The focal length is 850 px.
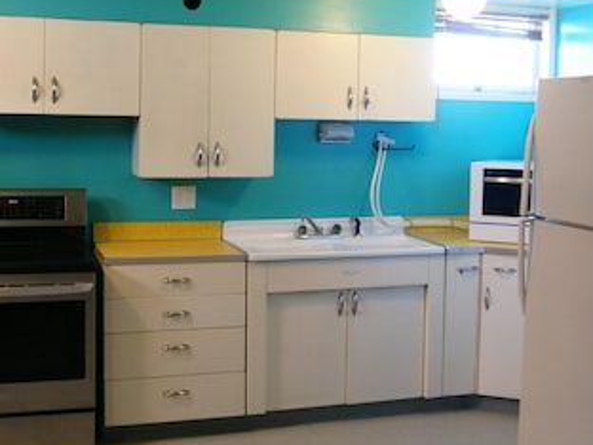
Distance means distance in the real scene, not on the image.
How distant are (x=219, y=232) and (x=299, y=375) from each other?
887 millimetres

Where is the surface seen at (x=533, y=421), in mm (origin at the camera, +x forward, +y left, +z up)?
(3261, -916, -767)

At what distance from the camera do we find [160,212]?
450 cm

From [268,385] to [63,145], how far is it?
1573 millimetres

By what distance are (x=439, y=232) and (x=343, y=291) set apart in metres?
0.91

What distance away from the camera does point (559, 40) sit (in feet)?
17.0

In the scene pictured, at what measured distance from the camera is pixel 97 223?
174 inches

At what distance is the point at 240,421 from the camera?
421cm

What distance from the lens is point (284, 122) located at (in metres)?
4.65

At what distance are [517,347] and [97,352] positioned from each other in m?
2.07

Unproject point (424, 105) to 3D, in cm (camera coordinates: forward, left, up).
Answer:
(452, -69, 63)

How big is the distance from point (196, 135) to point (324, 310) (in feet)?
3.50

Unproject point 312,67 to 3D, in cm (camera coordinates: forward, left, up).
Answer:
(435, -8, 80)

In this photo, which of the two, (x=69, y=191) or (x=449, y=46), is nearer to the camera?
(x=69, y=191)

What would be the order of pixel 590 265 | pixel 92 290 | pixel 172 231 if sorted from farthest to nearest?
pixel 172 231 > pixel 92 290 > pixel 590 265

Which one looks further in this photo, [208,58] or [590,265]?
[208,58]

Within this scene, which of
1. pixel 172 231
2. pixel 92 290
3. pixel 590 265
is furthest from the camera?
pixel 172 231

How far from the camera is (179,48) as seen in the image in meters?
4.14

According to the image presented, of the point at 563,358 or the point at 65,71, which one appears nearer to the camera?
the point at 563,358

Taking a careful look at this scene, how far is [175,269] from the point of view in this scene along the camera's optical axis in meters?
4.01

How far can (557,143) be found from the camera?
3064mm

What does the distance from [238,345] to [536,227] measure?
160 cm

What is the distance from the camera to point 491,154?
16.6 ft
